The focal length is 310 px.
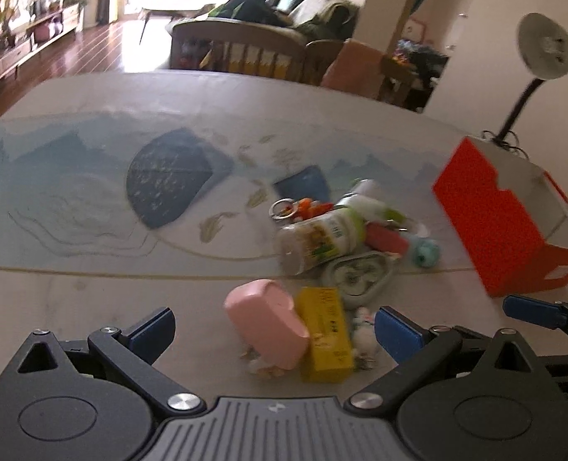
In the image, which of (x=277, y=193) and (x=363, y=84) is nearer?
(x=277, y=193)

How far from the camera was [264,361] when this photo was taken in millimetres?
199

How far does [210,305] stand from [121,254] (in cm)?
9.5

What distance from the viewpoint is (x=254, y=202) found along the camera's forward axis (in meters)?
0.338

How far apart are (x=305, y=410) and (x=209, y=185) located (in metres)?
0.309

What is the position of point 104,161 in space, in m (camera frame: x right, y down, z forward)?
(-0.217, -0.085, 0.327)

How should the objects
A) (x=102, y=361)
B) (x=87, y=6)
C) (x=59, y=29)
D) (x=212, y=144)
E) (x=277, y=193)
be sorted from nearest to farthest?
(x=102, y=361) < (x=277, y=193) < (x=212, y=144) < (x=59, y=29) < (x=87, y=6)

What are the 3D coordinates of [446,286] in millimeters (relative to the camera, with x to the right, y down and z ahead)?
(189, 64, 323)

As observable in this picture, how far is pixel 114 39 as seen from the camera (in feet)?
9.416

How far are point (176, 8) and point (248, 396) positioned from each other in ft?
11.256

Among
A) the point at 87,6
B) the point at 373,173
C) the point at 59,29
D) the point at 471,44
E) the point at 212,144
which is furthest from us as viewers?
the point at 87,6

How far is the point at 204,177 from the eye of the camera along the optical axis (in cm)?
34.7

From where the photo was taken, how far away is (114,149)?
13.55 inches

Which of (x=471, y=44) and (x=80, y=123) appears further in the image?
(x=471, y=44)

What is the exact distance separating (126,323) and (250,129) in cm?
32.3

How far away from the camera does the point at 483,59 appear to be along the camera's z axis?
0.853 meters

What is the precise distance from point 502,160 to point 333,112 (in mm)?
323

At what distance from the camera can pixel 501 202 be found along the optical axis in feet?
1.047

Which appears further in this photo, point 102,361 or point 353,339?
point 353,339

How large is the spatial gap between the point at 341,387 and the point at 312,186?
0.240m

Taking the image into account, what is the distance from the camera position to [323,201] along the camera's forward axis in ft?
1.206

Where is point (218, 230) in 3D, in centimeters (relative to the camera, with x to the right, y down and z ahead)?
(-6.3, 0.0, 29.9)

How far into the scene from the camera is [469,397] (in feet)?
0.179
